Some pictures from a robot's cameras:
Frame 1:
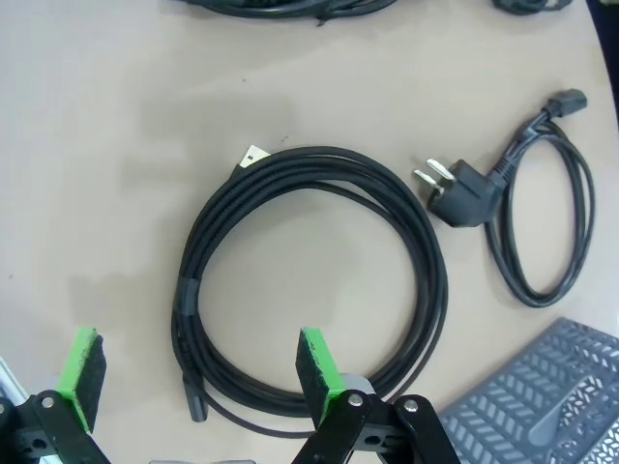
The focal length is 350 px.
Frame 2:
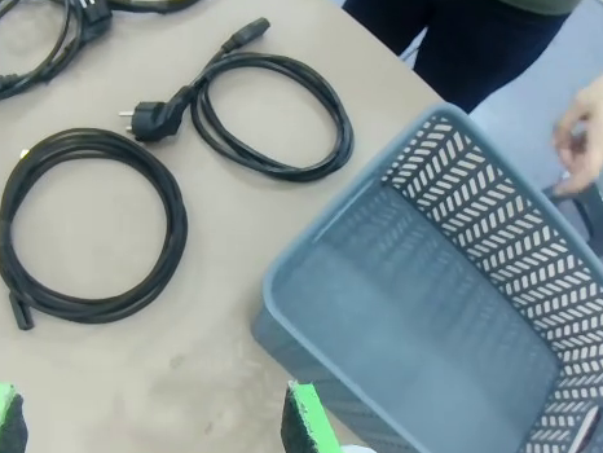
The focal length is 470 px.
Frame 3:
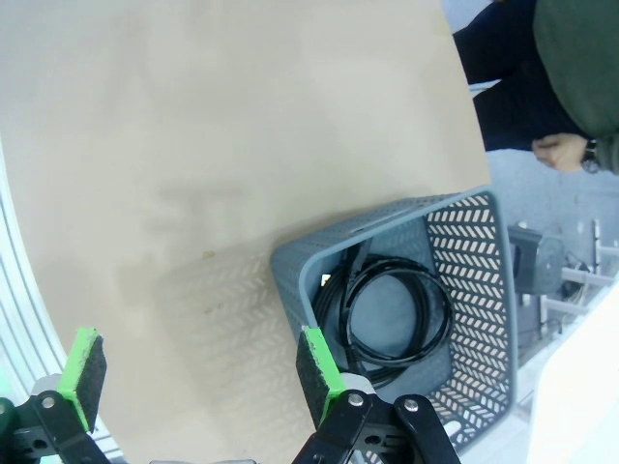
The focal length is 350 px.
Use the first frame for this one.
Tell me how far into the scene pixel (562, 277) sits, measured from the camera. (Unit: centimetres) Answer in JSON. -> {"value_cm": 26.8}
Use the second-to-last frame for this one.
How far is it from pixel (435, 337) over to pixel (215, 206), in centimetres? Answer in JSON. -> {"value_cm": 23.5}
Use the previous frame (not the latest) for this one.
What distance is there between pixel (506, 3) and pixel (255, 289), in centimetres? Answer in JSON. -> {"value_cm": 57.7}
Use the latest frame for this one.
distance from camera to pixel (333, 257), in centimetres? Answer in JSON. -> {"value_cm": 39.3}
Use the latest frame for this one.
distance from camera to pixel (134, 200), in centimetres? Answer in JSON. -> {"value_cm": 31.6}
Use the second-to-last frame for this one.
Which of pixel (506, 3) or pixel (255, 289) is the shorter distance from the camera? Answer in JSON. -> {"value": "pixel (255, 289)"}
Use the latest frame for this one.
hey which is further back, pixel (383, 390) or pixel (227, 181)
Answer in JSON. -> {"value": "pixel (383, 390)"}
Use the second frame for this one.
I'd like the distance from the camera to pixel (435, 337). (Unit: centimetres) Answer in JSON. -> {"value_cm": 41.8}
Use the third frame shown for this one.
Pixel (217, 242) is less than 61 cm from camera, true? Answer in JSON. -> {"value": true}
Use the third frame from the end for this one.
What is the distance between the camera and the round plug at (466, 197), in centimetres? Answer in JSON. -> {"value_cm": 18.0}
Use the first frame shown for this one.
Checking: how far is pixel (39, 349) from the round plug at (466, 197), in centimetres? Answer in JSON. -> {"value_cm": 27.3}
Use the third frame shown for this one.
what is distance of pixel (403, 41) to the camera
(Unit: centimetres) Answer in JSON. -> {"value_cm": 40.1}
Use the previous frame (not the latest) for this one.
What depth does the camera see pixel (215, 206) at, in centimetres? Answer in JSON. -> {"value_cm": 41.1}
